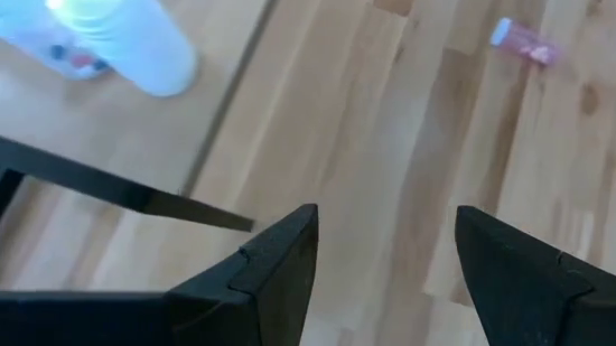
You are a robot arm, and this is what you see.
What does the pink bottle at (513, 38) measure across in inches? 1.1 in.
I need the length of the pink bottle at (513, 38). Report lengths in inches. 2.8 in.
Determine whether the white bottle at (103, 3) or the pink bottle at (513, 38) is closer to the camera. The white bottle.
